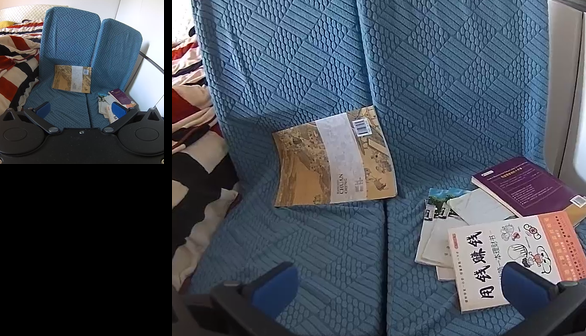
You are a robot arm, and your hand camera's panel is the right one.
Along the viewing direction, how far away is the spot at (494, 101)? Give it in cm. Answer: 58.2
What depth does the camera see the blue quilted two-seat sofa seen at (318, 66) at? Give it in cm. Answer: 57.8
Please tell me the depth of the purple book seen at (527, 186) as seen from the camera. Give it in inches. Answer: 22.2
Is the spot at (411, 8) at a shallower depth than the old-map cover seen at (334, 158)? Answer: yes
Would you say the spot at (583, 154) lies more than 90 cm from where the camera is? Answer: no
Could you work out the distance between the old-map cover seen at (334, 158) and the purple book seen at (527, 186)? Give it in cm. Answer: 38.5
